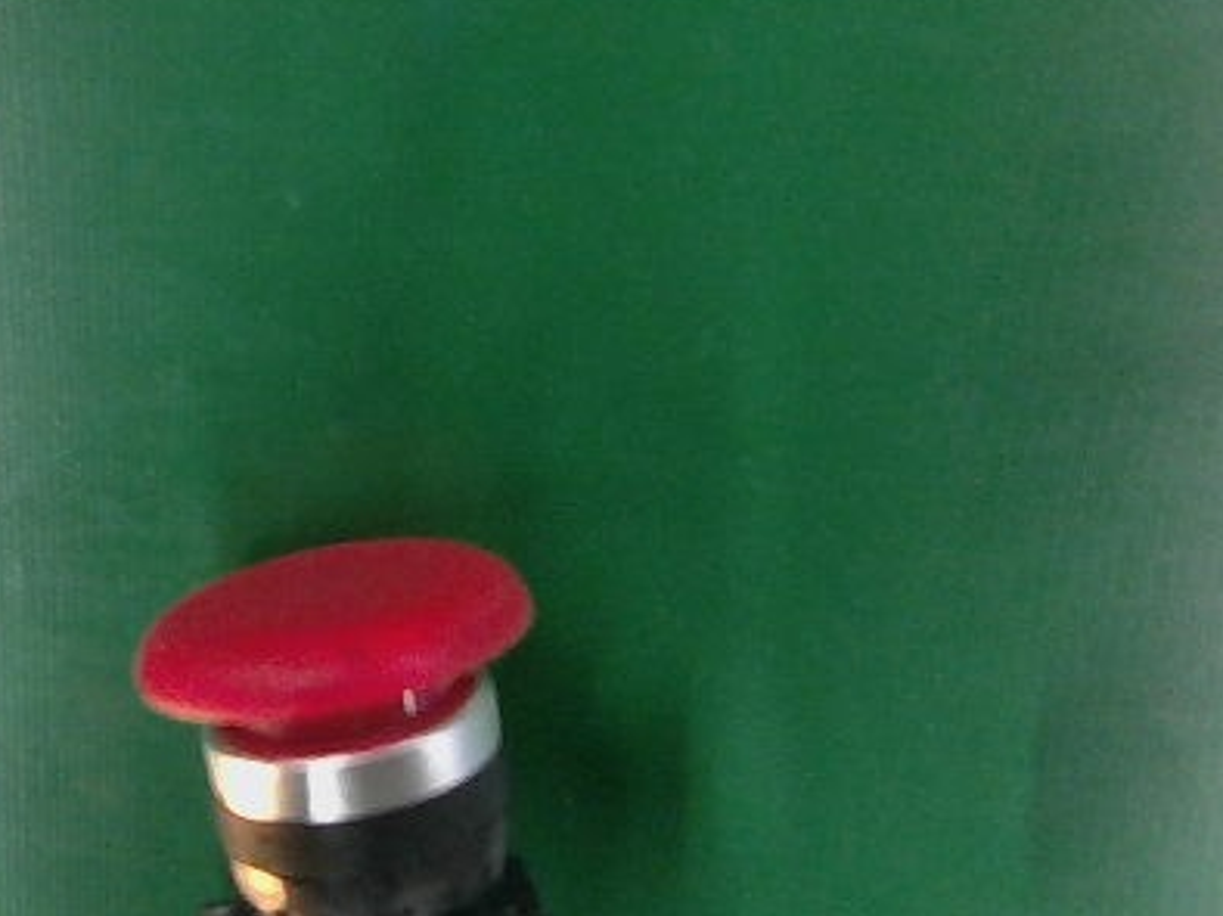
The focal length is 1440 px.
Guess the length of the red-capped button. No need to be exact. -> 4 cm
